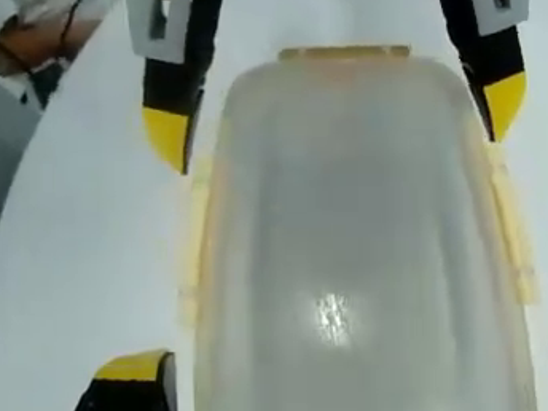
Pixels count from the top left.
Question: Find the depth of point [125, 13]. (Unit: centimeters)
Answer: 36.2 cm

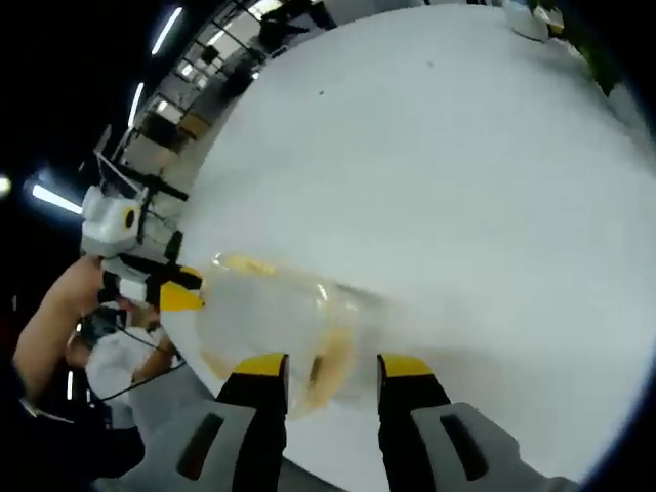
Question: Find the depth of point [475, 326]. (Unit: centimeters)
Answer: 13.7 cm

